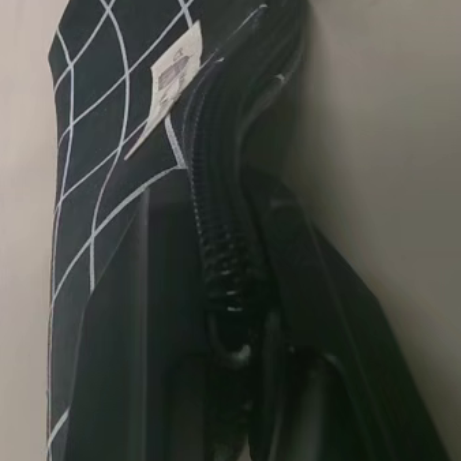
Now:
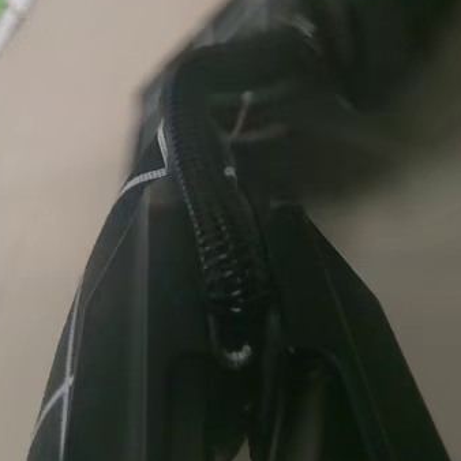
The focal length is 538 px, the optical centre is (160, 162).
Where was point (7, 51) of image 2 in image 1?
out of view
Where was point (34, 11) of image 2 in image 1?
out of view
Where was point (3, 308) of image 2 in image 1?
out of view
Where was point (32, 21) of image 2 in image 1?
out of view
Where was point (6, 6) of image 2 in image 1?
out of view
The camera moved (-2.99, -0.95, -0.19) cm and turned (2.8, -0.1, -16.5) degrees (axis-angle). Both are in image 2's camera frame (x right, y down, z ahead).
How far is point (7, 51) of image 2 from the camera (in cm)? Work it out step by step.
In image 1: out of view, so can't triangulate
Depth ≈ 68.3 cm
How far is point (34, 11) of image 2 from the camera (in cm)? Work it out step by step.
In image 1: out of view, so can't triangulate
Depth ≈ 68.1 cm
